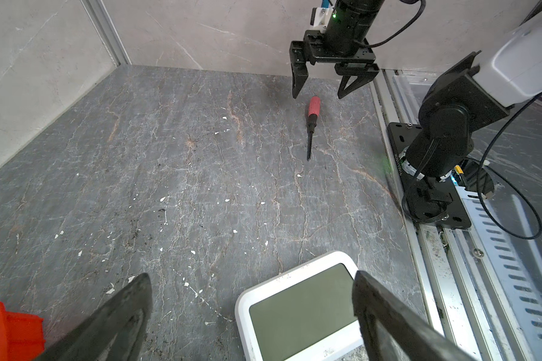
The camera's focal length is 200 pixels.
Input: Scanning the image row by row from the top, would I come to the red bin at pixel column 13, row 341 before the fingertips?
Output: No.
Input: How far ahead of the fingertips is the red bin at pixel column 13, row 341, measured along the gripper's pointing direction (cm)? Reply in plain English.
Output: Moving straight along its axis, the tool tip reaches the level of the red bin at pixel column 13, row 341 after 5.0 cm.
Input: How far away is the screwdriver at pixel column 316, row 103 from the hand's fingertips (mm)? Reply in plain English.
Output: The screwdriver at pixel column 316, row 103 is located 404 mm from the end effector's fingertips.
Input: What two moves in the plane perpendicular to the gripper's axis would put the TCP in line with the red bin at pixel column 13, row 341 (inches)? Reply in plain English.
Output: To center the red bin at pixel column 13, row 341 on the tool axis, the gripper moves 9.3 in left and 5.6 in down.
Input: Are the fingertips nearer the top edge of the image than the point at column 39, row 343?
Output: Yes.
